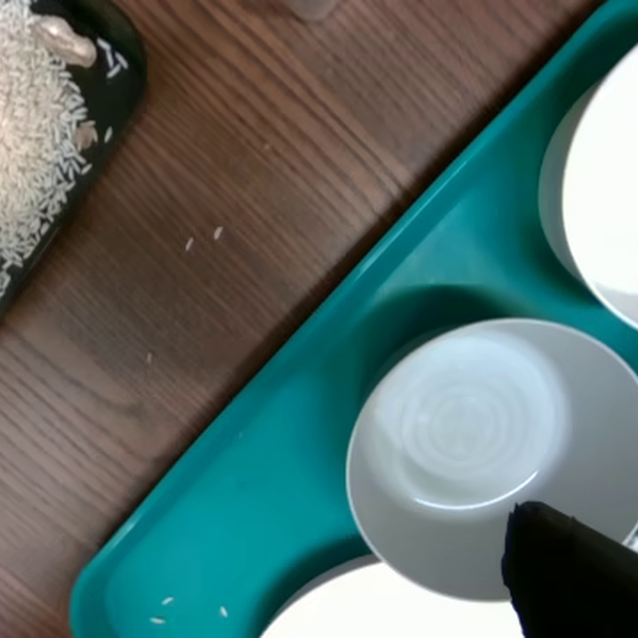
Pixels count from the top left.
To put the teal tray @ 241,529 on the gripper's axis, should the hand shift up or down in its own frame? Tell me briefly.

Move the gripper down.

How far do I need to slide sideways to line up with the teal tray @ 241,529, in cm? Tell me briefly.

Something like 0.4 cm to the right.

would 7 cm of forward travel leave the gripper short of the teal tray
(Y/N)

Y

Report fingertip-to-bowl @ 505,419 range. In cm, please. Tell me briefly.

I estimate 20.9 cm.

